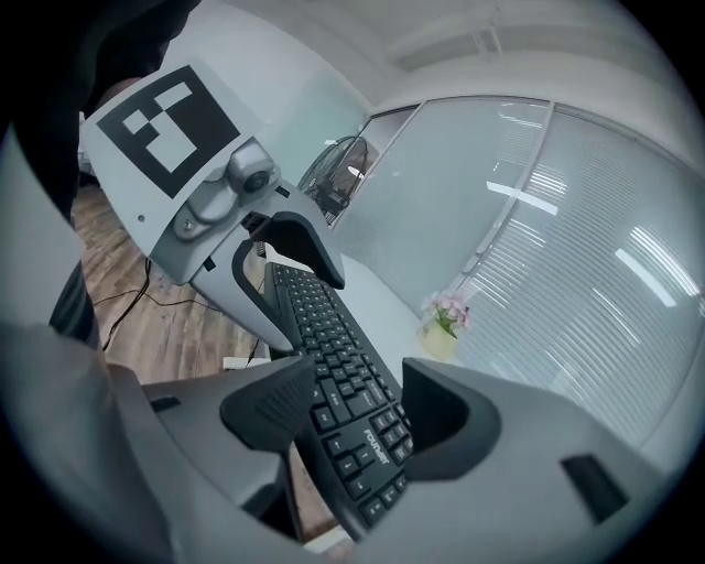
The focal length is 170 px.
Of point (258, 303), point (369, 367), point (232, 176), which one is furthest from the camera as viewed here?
point (369, 367)

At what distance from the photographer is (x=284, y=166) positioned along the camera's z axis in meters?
1.574

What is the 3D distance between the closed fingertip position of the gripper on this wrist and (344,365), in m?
0.084

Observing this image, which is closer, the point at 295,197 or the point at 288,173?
the point at 295,197

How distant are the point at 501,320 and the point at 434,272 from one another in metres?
0.345

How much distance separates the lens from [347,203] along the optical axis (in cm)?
110.8

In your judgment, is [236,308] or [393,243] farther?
[393,243]

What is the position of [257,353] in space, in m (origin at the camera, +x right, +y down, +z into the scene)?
(-0.578, 0.458, 0.857)

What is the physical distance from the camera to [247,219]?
0.109 meters

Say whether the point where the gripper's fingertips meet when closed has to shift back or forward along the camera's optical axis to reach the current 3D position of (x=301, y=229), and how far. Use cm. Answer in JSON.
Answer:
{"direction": "forward", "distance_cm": 3.0}

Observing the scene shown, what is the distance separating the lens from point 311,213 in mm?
136

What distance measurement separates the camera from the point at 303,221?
0.430 feet

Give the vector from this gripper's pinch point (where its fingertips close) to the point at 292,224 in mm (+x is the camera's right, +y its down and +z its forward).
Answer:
(-45, -97, 25)

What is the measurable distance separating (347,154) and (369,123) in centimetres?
148.3

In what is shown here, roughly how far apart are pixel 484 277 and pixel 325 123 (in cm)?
214.1

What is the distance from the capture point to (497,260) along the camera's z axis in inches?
20.80

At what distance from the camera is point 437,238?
74.5 cm

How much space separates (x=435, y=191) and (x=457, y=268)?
17.99 inches

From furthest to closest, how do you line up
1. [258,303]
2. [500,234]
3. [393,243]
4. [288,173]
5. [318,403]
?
1. [288,173]
2. [393,243]
3. [500,234]
4. [318,403]
5. [258,303]

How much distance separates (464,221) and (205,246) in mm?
864

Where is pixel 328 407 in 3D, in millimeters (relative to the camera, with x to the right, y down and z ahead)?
(-23, 118, 127)

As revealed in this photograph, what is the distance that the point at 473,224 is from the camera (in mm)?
629

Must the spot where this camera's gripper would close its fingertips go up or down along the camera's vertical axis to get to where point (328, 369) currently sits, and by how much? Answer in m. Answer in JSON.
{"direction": "down", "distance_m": 0.048}

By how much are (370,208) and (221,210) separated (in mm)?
1174

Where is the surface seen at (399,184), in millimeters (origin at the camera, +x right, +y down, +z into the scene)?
(300, -610, 1000)

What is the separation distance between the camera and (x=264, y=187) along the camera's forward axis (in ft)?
0.325

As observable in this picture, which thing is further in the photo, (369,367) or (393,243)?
(393,243)
